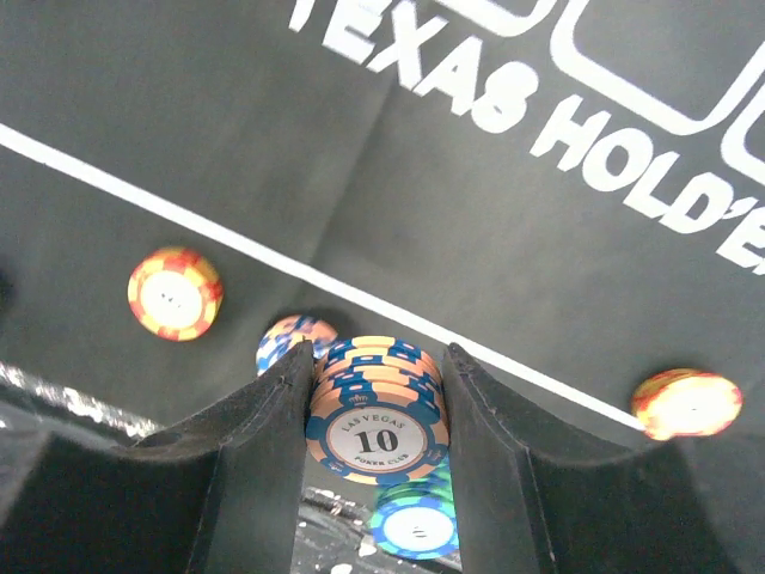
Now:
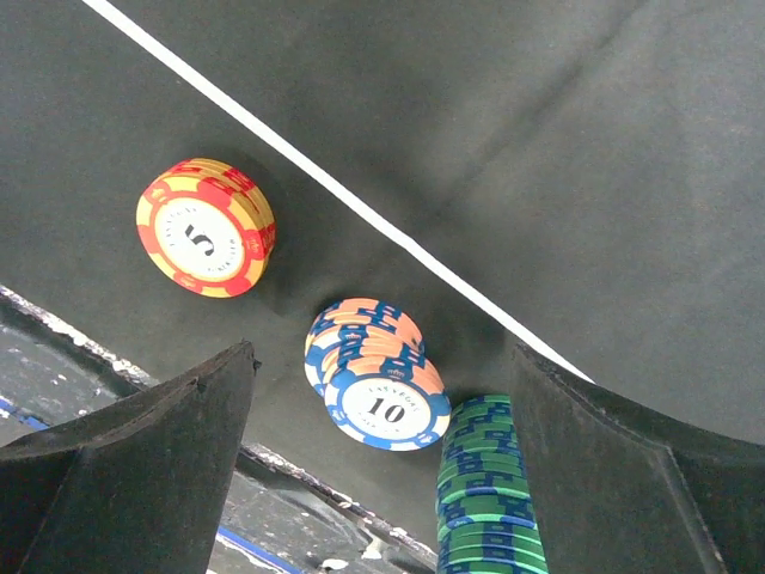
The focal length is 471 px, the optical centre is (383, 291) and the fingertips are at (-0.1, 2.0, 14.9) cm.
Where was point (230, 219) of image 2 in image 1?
[189, 280]
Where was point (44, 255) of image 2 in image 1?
[66, 345]
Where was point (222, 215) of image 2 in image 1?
[184, 279]
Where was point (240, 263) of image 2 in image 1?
[200, 310]
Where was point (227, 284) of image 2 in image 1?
[194, 326]
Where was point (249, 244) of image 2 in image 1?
[204, 295]
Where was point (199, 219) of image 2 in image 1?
[168, 286]
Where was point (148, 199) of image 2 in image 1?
[134, 281]
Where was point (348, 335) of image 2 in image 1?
[279, 342]
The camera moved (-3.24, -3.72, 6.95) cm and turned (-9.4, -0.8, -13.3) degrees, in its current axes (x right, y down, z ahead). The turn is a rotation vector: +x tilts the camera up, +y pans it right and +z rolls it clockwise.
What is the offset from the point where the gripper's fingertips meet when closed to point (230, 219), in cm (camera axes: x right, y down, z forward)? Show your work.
In image 1: (189, 280)
Lens distortion: small
Corrected for the turn = (189, 280) rotated by (9.4, 0.8, 13.3) degrees = (209, 158)
Parallax in y = 158 - 219 = -61 px
Pixels from centre = 158 - 291 = -133 px
Depth = (focal length × move down - pixels from centre × move ahead) / parallax = (471 × (-3.72) - (-133) × 6.95) / (-61) = (-1752.12 - (-924.35)) / (-61) = -827.77 / (-61) = 13.6 cm
Right of the camera = (x - centre x) × depth / focal length = (230 - 383) × 13.6 / 471 = -4.4 cm
Down from the camera = (y - centre y) × depth / focal length = (219 - 291) × 13.6 / 471 = -2.1 cm
Offset = (right, down, depth) - fingertips = (-4.4, -2.1, 13.6) - (-0.1, 2.0, 14.9) = (-4.3, -4.1, -1.3) cm
Is that point where the fingertips would close? no
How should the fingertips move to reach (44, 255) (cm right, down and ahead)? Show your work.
In image 1: (66, 345)
Lens distortion: small
Corrected for the turn = (66, 345) rotated by (9.4, 0.8, 13.3) degrees = (78, 195)
Parallax in y = 195 - 255 = -60 px
Pixels from centre = 195 - 291 = -96 px
Depth = (focal length × move down - pixels from centre × move ahead) / parallax = (471 × (-3.72) - (-96) × 6.95) / (-60) = (-1752.12 - (-667.2)) / (-60) = -1084.92 / (-60) = 18.1 cm
Right of the camera = (x - centre x) × depth / focal length = (44 - 383) × 18.1 / 471 = -13.0 cm
Down from the camera = (y - centre y) × depth / focal length = (255 - 291) × 18.1 / 471 = -1.4 cm
Offset = (right, down, depth) - fingertips = (-13.0, -1.4, 18.1) - (-0.1, 2.0, 14.9) = (-12.9, -3.4, 3.2) cm
Is that point where the fingertips would close? no
